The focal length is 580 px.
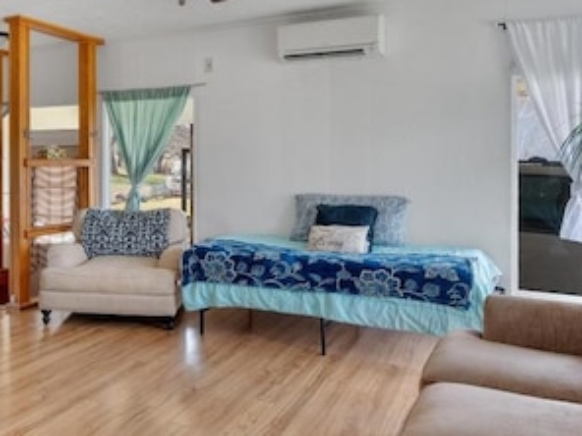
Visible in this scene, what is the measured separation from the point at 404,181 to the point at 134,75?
262 centimetres

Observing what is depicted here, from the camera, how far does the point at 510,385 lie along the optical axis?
220cm

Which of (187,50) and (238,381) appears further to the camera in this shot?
(187,50)

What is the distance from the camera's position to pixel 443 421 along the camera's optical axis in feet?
6.01

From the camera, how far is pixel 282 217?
5014mm

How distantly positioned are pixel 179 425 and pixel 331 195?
2537mm

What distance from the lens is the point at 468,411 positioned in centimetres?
189

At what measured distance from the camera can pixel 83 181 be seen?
522cm

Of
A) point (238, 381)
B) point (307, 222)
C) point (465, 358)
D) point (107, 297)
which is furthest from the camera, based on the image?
point (307, 222)

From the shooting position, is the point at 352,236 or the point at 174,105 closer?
the point at 352,236

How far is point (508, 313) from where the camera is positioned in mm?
2646

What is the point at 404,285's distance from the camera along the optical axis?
3.64m

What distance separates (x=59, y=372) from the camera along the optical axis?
317 cm

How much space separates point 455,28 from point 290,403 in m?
2.99

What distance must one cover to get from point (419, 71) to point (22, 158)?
10.5ft

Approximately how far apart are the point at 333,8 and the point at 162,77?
1.66m

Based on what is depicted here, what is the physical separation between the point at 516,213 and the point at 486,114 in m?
0.73

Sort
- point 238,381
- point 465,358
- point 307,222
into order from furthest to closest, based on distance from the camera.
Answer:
point 307,222 > point 238,381 > point 465,358

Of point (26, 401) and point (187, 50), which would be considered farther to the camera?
point (187, 50)

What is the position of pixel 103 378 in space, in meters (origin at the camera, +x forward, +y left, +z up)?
(3.14, 1.05, -0.88)

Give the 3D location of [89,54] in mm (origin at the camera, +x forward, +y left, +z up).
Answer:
(5172, 1928, 1574)

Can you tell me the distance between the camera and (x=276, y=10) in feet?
15.0

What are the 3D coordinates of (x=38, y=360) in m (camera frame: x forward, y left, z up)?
(3.32, 1.52, -0.86)
